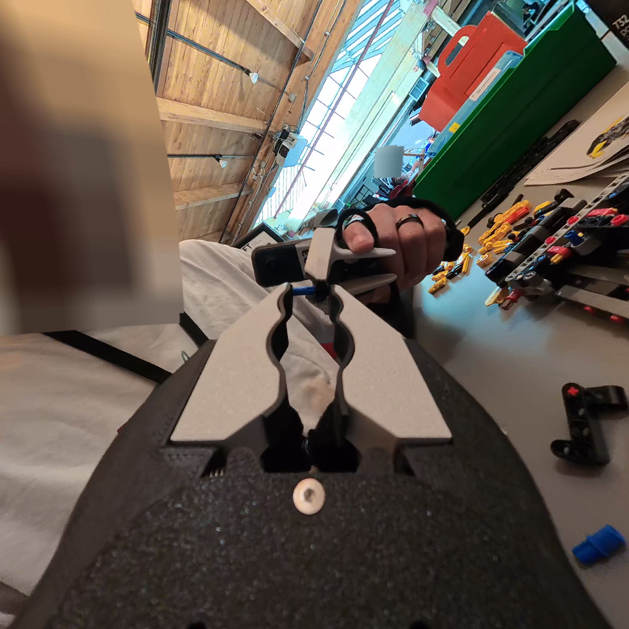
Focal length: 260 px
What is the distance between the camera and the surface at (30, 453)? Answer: Roughly 21.6 cm
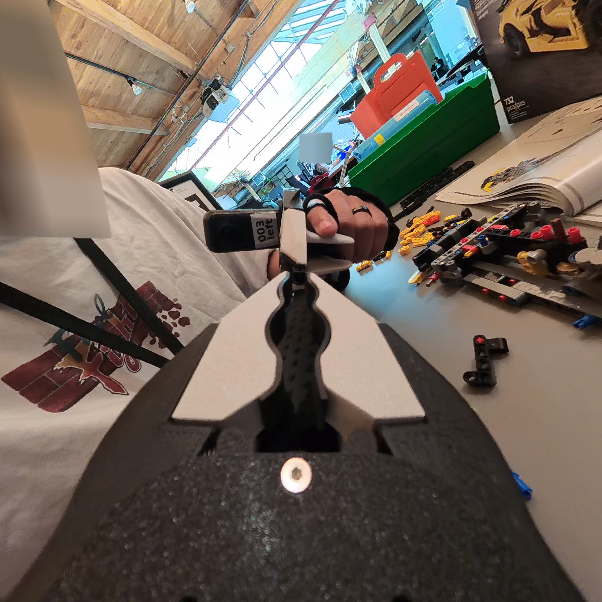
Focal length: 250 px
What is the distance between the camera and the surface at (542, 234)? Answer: Roughly 16.3 cm
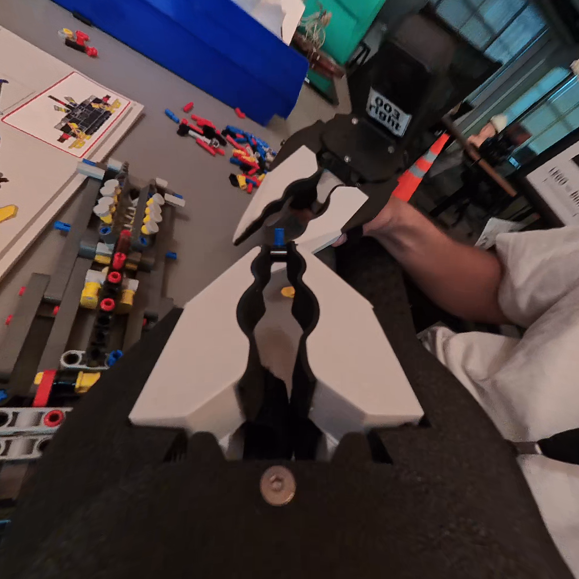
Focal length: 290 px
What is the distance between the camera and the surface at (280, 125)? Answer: Roughly 46.2 cm
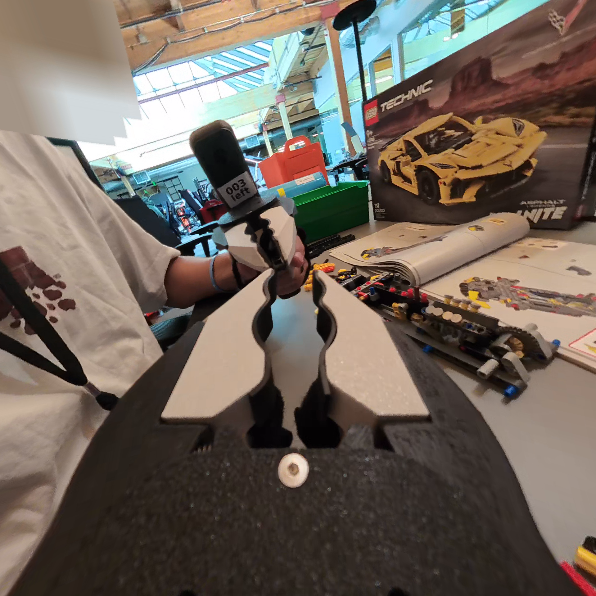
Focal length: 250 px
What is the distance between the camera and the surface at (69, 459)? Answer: Roughly 20.3 cm
